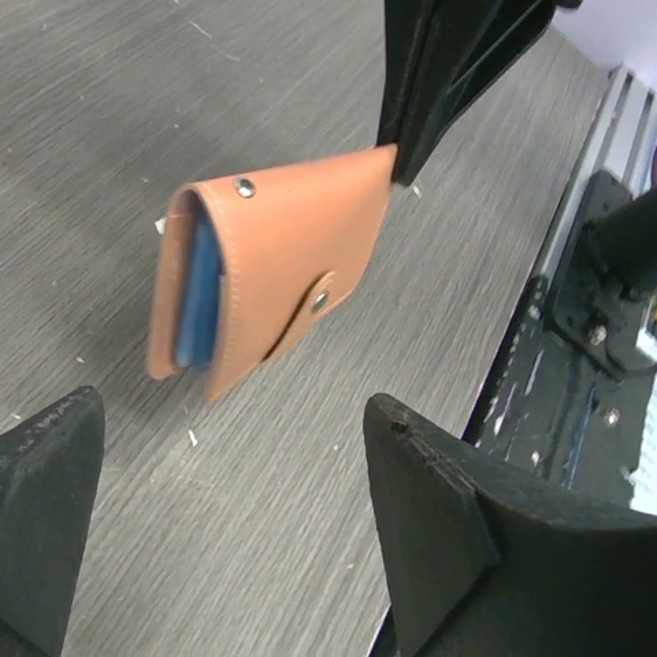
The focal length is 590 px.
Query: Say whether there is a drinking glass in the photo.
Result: No
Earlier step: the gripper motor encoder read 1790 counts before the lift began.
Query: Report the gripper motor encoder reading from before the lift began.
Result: The gripper motor encoder read 1790 counts.
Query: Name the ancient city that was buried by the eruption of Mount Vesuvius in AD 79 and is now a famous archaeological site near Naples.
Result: The city was Pompeii.
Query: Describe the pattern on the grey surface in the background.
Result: Fine streaky lines, like wood grain
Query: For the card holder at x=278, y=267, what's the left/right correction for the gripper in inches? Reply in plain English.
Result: The sideways correction needed to align the end effector with the card holder at x=278, y=267 is 0.5 inches to the right.
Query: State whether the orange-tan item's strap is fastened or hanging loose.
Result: Fastened
